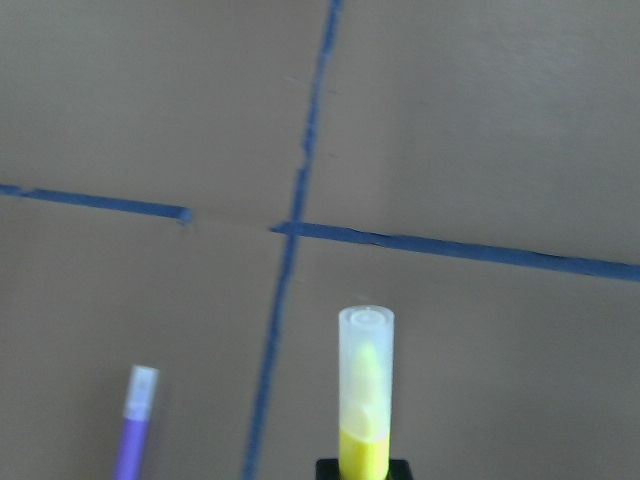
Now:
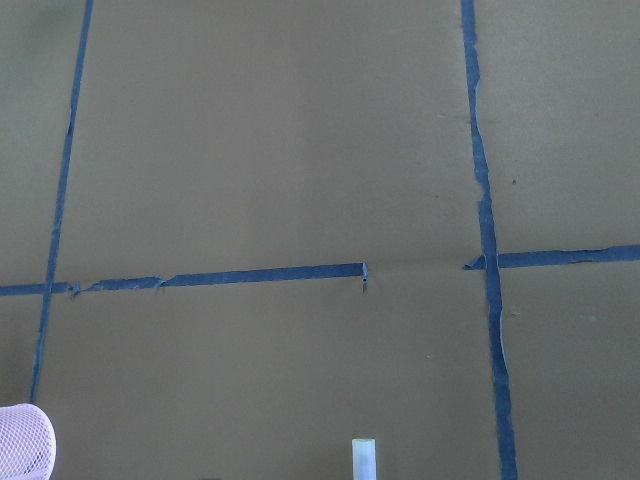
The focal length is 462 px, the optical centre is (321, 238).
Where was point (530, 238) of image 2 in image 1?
[332, 213]
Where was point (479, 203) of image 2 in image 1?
[298, 171]
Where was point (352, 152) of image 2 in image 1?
[206, 99]
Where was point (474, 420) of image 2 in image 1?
[240, 369]
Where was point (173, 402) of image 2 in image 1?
[10, 304]
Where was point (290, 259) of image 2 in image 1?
[130, 193]
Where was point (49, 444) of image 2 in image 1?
out of view
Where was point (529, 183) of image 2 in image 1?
[347, 160]
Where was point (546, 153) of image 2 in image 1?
[370, 133]
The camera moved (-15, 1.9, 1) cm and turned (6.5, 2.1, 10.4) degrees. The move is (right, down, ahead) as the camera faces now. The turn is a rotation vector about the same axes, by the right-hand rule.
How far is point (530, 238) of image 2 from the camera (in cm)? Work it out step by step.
In image 1: (332, 213)
Lens distortion: small
Corrected for the turn = (332, 213) rotated by (-6.5, -2.1, -10.4) degrees = (315, 265)
Shift in x = 315 - 530 = -215 px
Pixels from centre = 315 - 321 = -6 px
Depth = (focal length * move right - pixels from centre * move ahead) / shift = (462 * (-15) - (-6) * 1) / (-215) = (-6930 - (-6)) / (-215) = -6924 / (-215) = 32.2 cm
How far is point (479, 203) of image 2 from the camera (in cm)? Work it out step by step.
In image 1: (298, 171)
Lens distortion: small
Corrected for the turn = (298, 171) rotated by (-6.5, -2.1, -10.4) degrees = (274, 230)
Shift in x = 274 - 479 = -205 px
Pixels from centre = 274 - 321 = -47 px
Depth = (focal length * move right - pixels from centre * move ahead) / shift = (462 * (-15) - (-47) * 1) / (-205) = (-6930 - (-47)) / (-205) = -6883 / (-205) = 33.6 cm
